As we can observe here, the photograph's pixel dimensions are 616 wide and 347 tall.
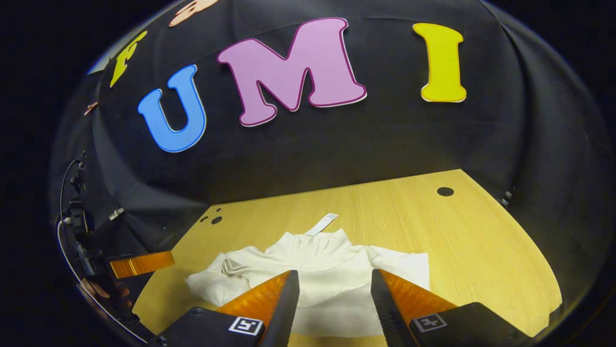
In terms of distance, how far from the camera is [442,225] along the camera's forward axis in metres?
0.378

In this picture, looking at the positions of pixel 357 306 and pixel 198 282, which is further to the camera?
pixel 198 282

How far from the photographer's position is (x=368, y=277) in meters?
0.300

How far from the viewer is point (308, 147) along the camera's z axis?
0.575m

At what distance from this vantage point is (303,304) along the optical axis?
28.0cm

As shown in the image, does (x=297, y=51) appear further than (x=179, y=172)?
No

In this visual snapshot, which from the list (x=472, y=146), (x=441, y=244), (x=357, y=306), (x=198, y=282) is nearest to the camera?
(x=357, y=306)

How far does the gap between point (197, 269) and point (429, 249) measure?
2.126 feet

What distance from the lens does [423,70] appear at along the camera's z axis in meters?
0.347

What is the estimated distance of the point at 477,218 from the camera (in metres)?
0.347

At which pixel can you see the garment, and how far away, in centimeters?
(330, 294), 28.9 centimeters

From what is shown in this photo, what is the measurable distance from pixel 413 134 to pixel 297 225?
468mm

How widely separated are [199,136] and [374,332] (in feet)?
2.235

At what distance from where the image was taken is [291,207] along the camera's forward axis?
0.656 m

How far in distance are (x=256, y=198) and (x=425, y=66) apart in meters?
0.786

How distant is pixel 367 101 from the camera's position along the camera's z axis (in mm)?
456

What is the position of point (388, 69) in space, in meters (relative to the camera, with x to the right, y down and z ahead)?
(0.180, -0.291, 0.372)

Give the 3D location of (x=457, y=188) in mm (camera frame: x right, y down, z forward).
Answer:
(491, 43, 495)
